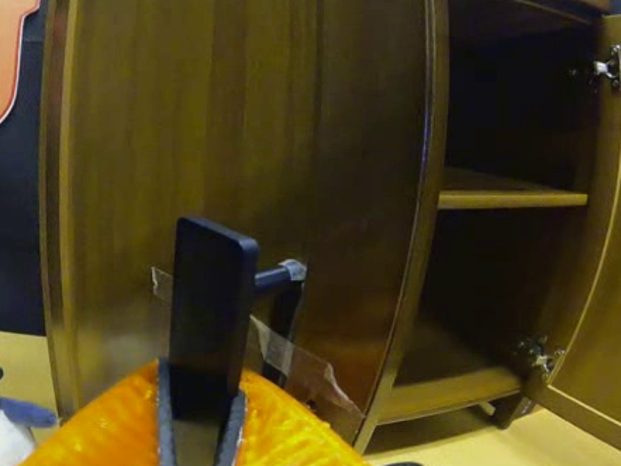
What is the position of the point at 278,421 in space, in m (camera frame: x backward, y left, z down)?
(-0.106, 0.005, 0.055)

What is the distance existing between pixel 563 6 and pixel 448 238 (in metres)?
0.449

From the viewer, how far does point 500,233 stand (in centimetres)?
59.2

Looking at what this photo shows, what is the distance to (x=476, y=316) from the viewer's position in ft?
2.082

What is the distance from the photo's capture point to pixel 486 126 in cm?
60.6

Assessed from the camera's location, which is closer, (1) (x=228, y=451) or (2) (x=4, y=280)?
(1) (x=228, y=451)

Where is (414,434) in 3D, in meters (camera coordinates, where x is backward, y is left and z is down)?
(-0.544, -0.155, 0.307)

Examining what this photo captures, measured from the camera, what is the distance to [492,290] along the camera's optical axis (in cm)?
60.4

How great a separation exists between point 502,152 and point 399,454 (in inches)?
18.10

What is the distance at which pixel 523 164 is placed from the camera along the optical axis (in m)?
0.537

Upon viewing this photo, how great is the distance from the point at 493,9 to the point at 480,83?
0.765ft

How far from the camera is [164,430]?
9.7cm

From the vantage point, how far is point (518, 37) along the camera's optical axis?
48.4 cm

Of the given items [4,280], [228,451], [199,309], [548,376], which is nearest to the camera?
[228,451]

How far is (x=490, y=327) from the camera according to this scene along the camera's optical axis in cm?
60.0

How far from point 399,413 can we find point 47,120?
0.481 m

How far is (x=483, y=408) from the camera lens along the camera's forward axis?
59.8 cm

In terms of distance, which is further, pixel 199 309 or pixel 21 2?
pixel 21 2

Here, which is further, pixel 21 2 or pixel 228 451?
pixel 21 2

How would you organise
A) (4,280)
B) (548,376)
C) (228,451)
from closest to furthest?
(228,451), (548,376), (4,280)

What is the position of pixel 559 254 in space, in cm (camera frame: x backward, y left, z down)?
(-47.4, -29.7, 3.9)

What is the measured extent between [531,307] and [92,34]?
1.860 feet

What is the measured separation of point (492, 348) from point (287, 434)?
57.3cm
